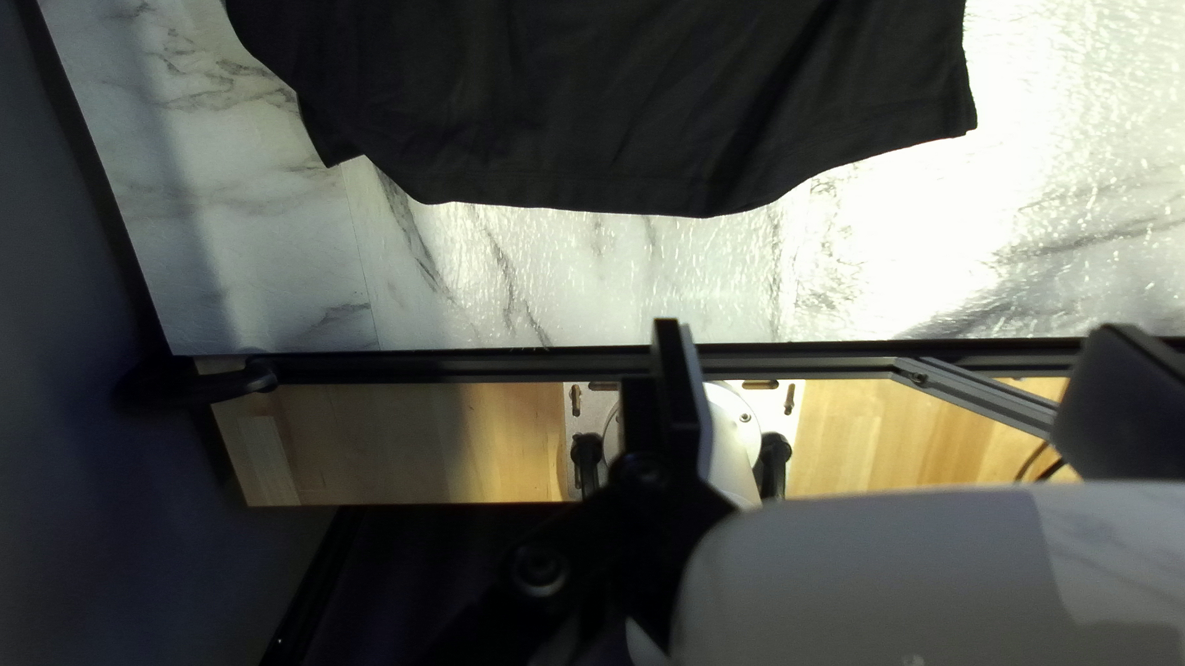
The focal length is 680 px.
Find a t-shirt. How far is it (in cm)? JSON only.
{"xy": [652, 107], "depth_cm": 41.4}
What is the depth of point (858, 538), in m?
0.077
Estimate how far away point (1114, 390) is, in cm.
13.5
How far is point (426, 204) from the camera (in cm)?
44.2
